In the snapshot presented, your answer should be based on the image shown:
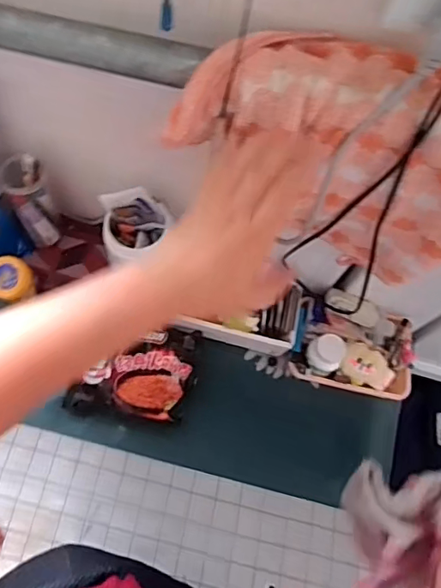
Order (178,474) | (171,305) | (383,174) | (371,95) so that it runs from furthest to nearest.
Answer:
(178,474), (383,174), (371,95), (171,305)

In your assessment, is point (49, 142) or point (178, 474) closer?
point (49, 142)

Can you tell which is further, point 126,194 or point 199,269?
point 126,194

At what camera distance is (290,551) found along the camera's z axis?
2.326 ft

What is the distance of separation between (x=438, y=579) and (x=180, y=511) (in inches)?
15.24

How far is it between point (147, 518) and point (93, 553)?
14.5 centimetres

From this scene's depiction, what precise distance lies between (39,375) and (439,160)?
1.193 ft

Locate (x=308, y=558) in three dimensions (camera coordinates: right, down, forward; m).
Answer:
(0.109, 0.335, 0.707)

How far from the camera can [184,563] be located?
0.696 m

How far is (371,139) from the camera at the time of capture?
0.443m

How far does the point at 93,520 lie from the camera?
0.696m

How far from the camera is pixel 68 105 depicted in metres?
0.631

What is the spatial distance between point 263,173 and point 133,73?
0.565 ft

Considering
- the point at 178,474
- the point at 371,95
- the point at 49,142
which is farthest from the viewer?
the point at 178,474

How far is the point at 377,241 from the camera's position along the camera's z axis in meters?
0.560

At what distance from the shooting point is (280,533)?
0.714 metres

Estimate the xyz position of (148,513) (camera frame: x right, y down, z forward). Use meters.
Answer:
(-0.100, 0.291, 0.711)

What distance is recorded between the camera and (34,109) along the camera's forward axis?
0.626m

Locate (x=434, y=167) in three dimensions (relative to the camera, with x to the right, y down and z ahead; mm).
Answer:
(184, -111, 445)

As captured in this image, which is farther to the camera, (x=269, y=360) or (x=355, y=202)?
(x=269, y=360)

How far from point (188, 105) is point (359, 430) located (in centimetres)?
56.1

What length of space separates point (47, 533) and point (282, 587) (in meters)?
0.308

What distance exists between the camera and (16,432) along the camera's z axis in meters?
0.715
